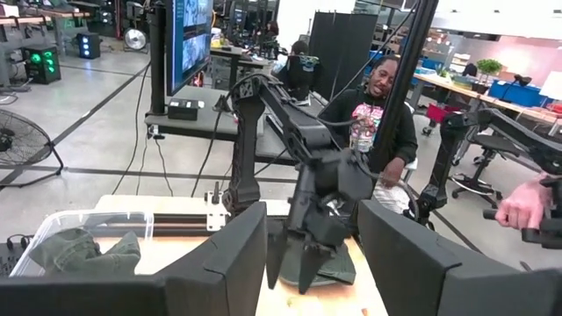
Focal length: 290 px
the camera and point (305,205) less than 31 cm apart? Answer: Nope
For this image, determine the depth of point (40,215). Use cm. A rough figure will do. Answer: Roughly 195 cm
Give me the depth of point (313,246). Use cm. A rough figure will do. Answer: Roughly 45 cm
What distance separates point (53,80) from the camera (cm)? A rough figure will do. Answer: Roughly 443 cm
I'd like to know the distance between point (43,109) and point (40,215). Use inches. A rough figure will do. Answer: Roughly 87 in
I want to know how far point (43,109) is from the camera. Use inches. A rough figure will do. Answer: Roughly 136 in
